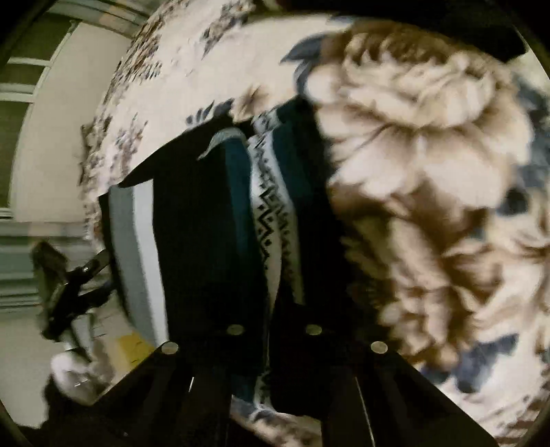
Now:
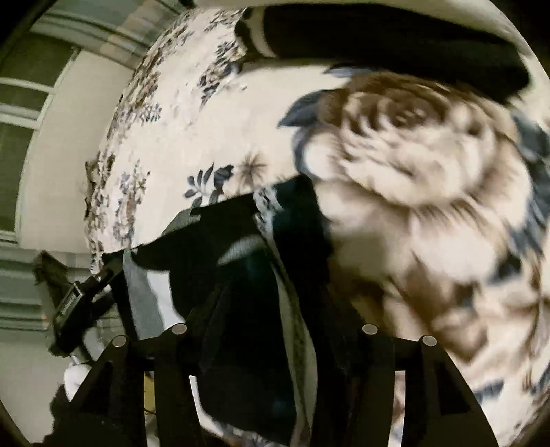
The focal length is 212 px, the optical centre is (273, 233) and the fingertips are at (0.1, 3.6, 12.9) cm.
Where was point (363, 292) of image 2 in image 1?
[367, 212]
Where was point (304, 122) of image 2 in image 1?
[307, 56]
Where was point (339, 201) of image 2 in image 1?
[341, 122]
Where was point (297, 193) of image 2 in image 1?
[297, 110]
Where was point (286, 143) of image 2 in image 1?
[288, 75]
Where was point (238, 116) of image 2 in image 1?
[241, 58]
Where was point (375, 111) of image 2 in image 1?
[378, 48]
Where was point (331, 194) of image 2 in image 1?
[333, 115]
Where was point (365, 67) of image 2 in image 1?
[369, 17]
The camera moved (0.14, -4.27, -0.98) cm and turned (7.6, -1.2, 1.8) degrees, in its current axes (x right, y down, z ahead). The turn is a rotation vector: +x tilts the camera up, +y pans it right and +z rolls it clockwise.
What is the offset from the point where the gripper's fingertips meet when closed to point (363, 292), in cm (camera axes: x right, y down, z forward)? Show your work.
In image 1: (367, 212)
Lens distortion: too large to triangulate
Depth by eye ≈ 14.5 cm
Right of the camera ≈ 6.7 cm
Down from the camera ≈ 4.4 cm
From the fingertips = (right, down, depth) − fingertips = (6.7, 4.4, 14.5) − (0.1, 3.6, 12.9) = (6.6, 0.8, 1.6) cm
Between the fingers? no
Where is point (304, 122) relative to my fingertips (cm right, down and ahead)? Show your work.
In image 1: (307, 56)
Lens distortion: too large to triangulate
Depth by eye ≈ 18.0 cm
Right of the camera ≈ 2.9 cm
Down from the camera ≈ -10.5 cm
From the fingertips = (right, down, depth) − fingertips = (2.9, -10.5, 18.0) − (0.1, 3.6, 12.9) = (2.8, -14.1, 5.1) cm
Between the fingers? no
